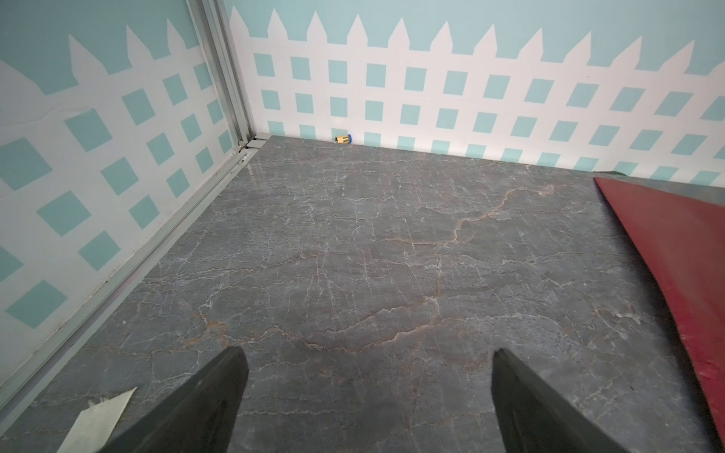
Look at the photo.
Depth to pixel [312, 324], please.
The depth is 20.6 cm.
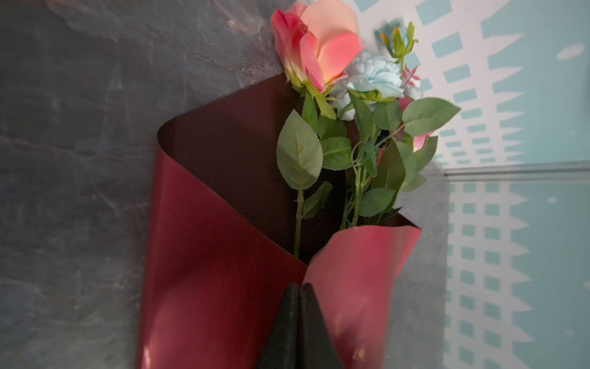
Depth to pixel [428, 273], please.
The depth is 46.3 cm.
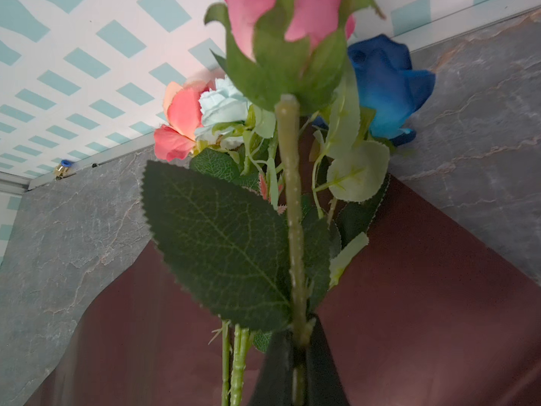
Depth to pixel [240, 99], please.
The depth is 17.0 cm.
